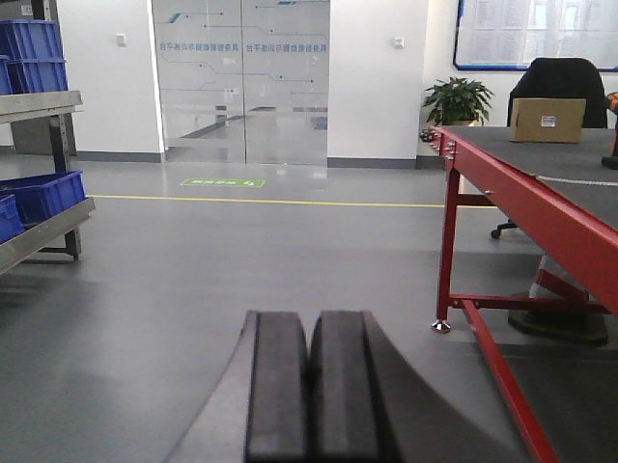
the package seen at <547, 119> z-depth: 5.4 ft
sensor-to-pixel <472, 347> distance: 5.8 ft
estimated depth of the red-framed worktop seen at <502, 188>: 3.9 ft
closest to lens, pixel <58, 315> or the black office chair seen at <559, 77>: pixel <58, 315>
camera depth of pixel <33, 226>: 6.7 ft
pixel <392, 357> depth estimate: 0.3 ft
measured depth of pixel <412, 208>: 11.6 ft
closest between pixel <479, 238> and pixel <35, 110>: pixel <35, 110>
